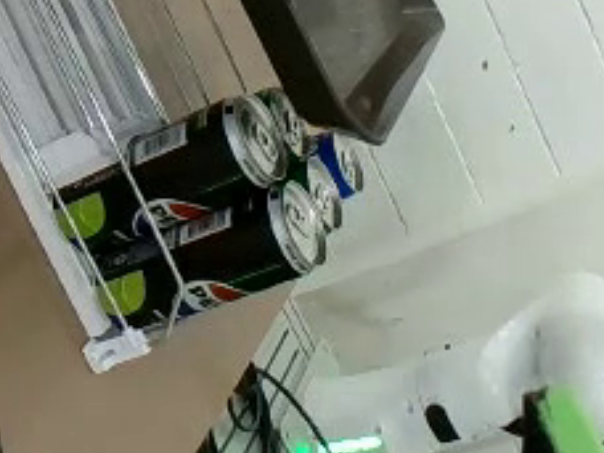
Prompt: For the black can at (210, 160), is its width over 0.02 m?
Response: Yes.

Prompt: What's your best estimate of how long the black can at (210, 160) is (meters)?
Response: Approximately 0.139 m.

